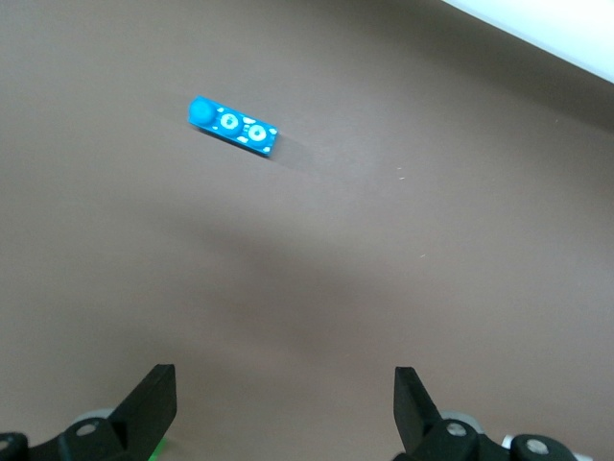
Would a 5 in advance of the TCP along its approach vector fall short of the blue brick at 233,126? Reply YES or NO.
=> YES
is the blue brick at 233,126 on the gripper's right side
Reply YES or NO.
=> NO
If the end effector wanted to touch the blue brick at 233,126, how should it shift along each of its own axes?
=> left 2.8 in / up 6.2 in / forward 9.8 in
